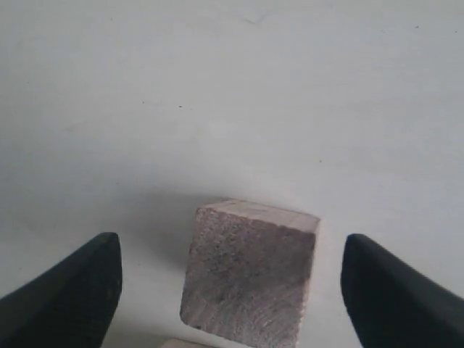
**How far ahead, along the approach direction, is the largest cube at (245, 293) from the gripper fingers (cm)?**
1.1 cm

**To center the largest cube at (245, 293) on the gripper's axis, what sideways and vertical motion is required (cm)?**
right: 0.6 cm; down: 2.5 cm

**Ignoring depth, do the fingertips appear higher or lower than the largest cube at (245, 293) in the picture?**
higher

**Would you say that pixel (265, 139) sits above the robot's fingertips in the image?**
yes

